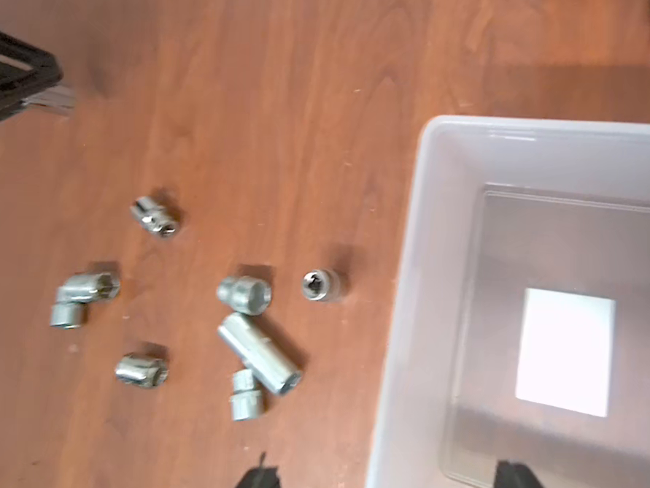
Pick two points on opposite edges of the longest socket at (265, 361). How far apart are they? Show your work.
True span: about 5.2 cm
Edges: (224, 319), (291, 388)
Span in pixels = sqrt((291 - 224)^2 + (388 - 319)^2) = 96 px
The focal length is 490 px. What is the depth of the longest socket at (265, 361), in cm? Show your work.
Distance from the camera = focal length * true span / span in pixels = 490 * 5.2 / 96 = 26.5 cm
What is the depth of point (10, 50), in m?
0.286
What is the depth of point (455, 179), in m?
0.196
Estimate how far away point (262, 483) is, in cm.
8.7
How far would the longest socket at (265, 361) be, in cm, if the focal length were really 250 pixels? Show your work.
Distance from the camera = focal length * true span / span in pixels = 250 * 5.2 / 96 = 13.5 cm
